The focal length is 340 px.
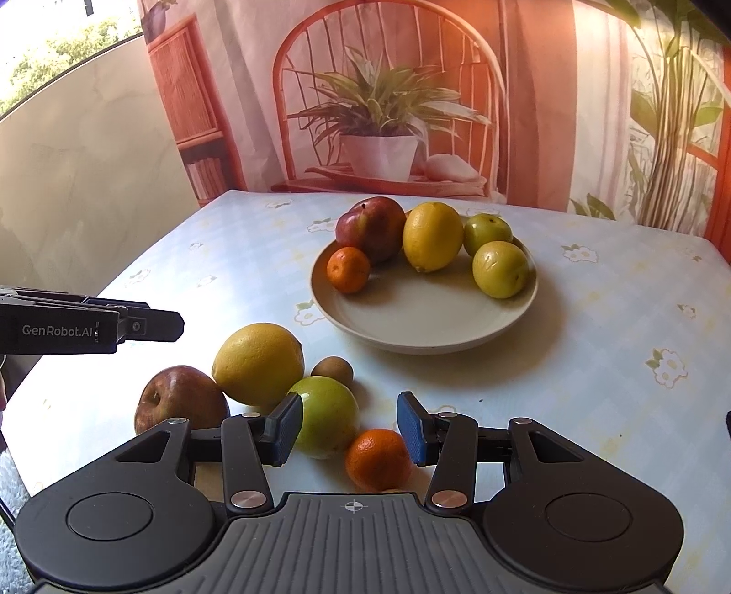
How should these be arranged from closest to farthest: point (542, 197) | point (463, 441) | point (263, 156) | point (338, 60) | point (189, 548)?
point (189, 548), point (463, 441), point (338, 60), point (542, 197), point (263, 156)

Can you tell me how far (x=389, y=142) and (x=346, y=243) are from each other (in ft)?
1.04

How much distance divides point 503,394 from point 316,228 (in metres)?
0.31

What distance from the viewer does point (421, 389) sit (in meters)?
0.23

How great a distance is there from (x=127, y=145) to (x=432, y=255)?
98.1 centimetres

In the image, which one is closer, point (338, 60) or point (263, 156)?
point (338, 60)

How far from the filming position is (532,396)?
0.20 meters

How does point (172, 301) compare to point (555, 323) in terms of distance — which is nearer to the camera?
point (555, 323)

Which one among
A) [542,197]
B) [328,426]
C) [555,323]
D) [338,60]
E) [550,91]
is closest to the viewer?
[328,426]

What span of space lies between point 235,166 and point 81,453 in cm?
64.7

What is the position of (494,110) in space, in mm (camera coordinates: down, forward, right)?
(-314, 412, 214)

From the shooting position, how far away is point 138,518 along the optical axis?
0.05 meters

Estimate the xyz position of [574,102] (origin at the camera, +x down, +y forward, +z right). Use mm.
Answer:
(-320, 347, 329)

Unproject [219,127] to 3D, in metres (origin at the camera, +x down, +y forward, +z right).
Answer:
(-0.413, 0.615, -0.287)

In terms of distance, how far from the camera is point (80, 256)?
0.82 meters

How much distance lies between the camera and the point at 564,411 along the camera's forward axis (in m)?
0.19

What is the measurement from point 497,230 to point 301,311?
0.19 meters

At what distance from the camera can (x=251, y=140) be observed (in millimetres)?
620

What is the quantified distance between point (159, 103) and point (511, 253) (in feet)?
3.34

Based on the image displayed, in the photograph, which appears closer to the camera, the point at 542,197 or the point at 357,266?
the point at 357,266

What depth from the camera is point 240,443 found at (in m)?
0.08

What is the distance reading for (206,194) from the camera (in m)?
0.76

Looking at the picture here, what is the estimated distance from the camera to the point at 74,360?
309 millimetres
